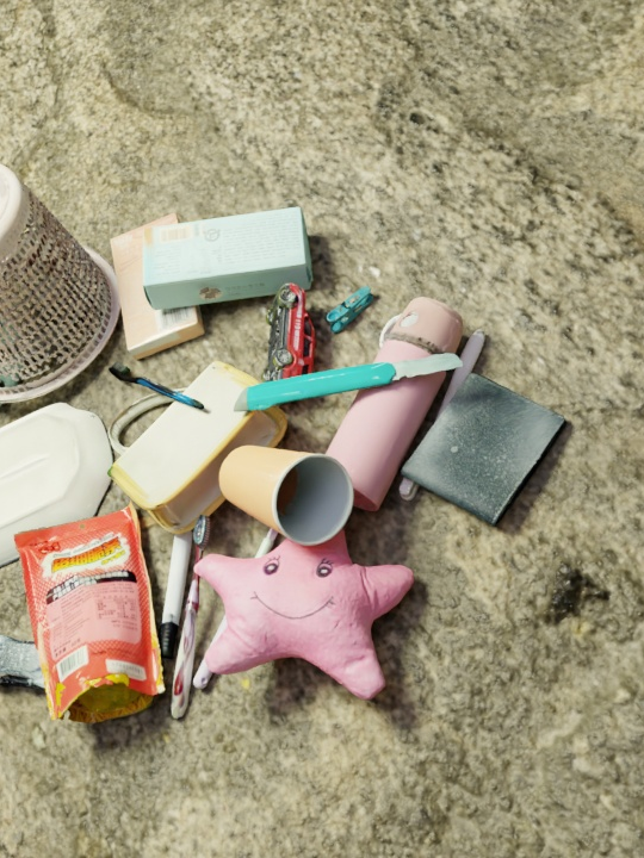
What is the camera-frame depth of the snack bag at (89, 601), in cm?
104.3
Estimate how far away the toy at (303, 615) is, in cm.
95.6
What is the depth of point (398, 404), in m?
0.977
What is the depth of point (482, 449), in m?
0.956
